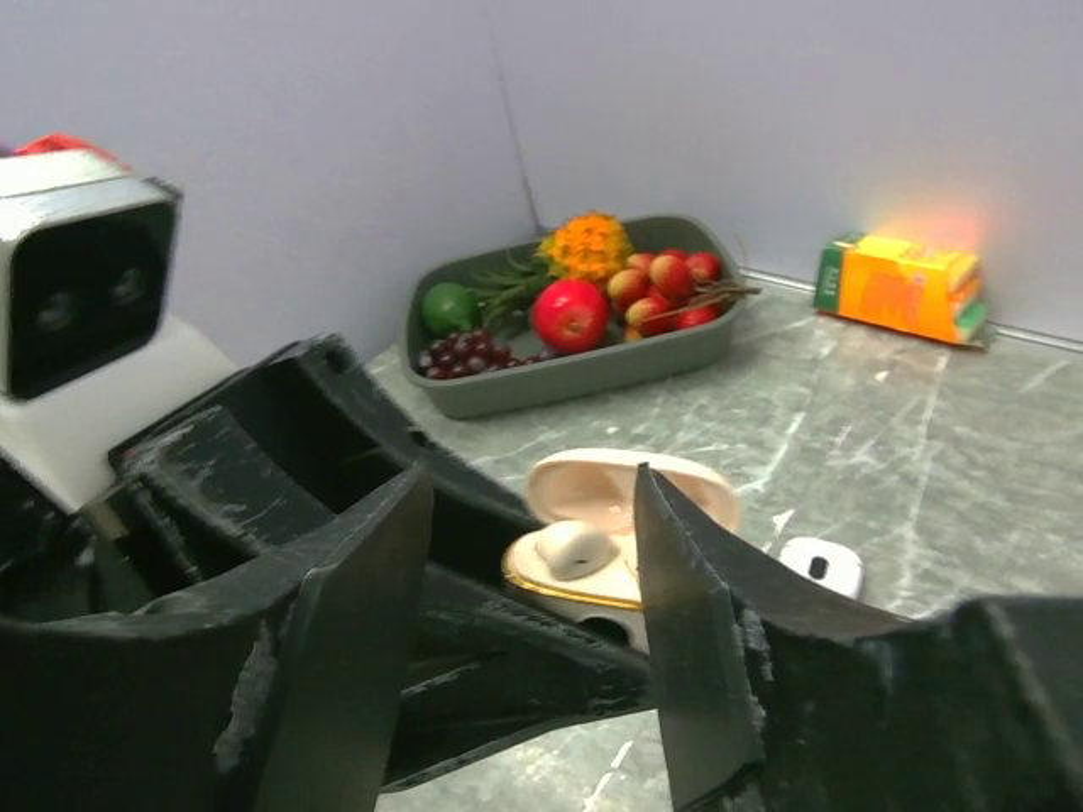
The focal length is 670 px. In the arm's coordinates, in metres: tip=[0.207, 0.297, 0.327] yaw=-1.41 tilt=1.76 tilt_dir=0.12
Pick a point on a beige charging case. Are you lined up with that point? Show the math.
Beige charging case: pixel (572, 567)
Where the gripper would land, going straight down: (547, 533)
Offset right in the image ~ 0.006 m
Offset up in the image ~ -0.009 m
Image right, in the arm's axes = (cos(yaw), sin(yaw)) = (cos(-1.41), sin(-1.41)) = (0.160, -0.987)
Image up, in the arm's axes = (-sin(yaw), cos(yaw)) = (0.987, 0.160)
Move = offset right * image right + offset up * image up = 0.006 * (0.160, -0.987) + (-0.009) * (0.987, 0.160) = (-0.008, -0.007) m
Goal = tip + move = (0.207, 0.297) + (-0.008, -0.007) = (0.199, 0.290) m
Distance to move = sqrt((-0.008)**2 + (-0.007)**2) = 0.011 m
Lined up (within 0.02 m)? 0.011 < 0.02, so yes
